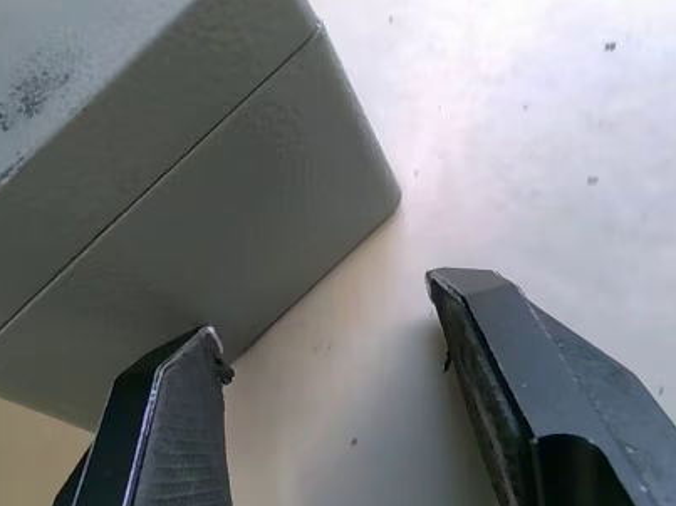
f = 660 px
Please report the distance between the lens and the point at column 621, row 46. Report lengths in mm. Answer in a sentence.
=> Seen from the camera, the point at column 621, row 46 lies at a depth of 123 mm.
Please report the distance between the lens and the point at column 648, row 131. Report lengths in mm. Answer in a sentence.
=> Seen from the camera, the point at column 648, row 131 lies at a depth of 113 mm.
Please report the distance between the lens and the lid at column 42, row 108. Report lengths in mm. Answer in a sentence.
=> Seen from the camera, the lid at column 42, row 108 lies at a depth of 79 mm.
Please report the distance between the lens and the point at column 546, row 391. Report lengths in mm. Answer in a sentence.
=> Seen from the camera, the point at column 546, row 391 lies at a depth of 66 mm.
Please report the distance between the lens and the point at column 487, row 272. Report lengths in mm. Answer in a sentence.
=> Seen from the camera, the point at column 487, row 272 lies at a depth of 84 mm.
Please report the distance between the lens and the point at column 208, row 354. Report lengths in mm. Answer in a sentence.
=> Seen from the camera, the point at column 208, row 354 lies at a depth of 89 mm.
